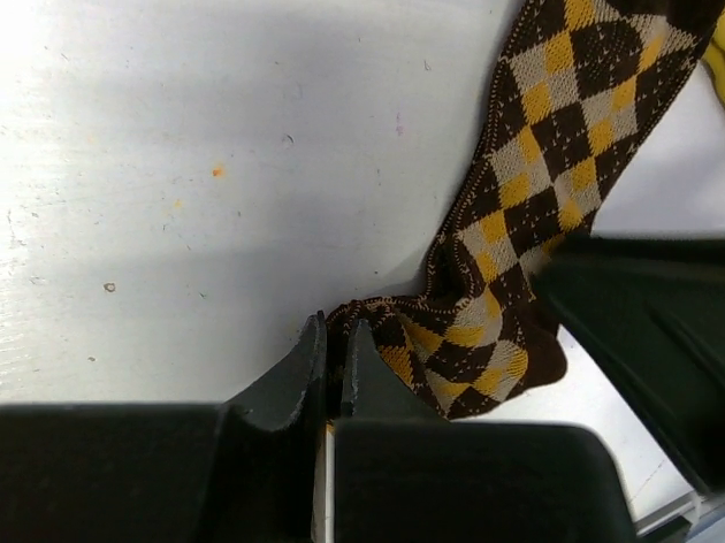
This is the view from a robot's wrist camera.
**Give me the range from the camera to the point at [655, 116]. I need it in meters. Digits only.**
0.183

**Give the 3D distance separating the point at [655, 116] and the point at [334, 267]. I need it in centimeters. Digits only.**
14.7

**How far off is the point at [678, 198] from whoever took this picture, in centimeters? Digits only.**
22.6

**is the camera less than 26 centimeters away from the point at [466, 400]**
Yes

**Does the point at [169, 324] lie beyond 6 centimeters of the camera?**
Yes

